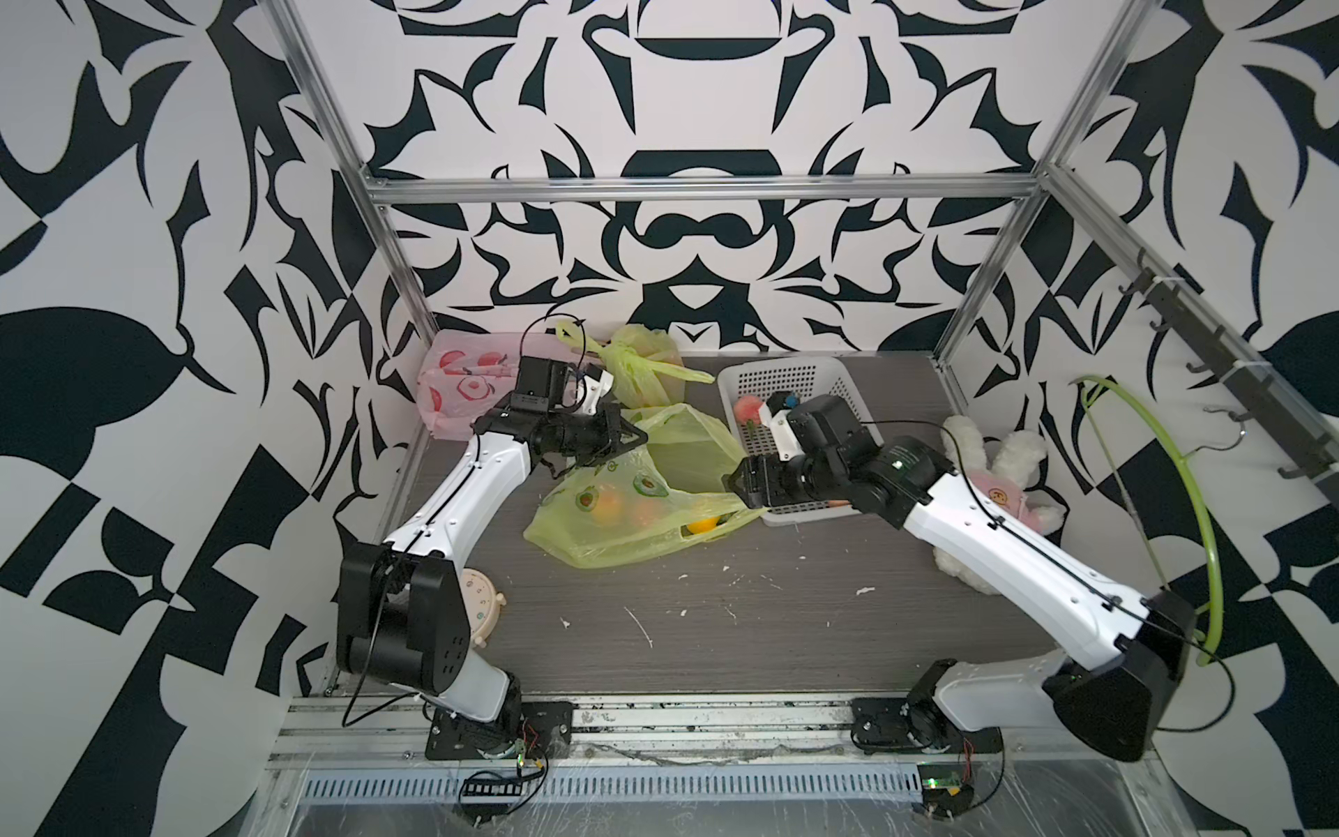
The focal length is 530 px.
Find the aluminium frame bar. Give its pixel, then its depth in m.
(616, 189), 0.959 m
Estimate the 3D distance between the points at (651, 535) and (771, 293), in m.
0.611
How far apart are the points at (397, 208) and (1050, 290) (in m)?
1.201
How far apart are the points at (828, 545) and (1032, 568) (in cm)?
50.9
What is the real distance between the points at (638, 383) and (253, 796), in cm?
81.4
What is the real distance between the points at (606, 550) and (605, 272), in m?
0.572
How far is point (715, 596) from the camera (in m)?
0.878
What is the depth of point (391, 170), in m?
0.940
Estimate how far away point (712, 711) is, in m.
0.771
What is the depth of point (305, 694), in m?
0.809
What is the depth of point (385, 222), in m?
0.989
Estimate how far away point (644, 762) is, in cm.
72.7
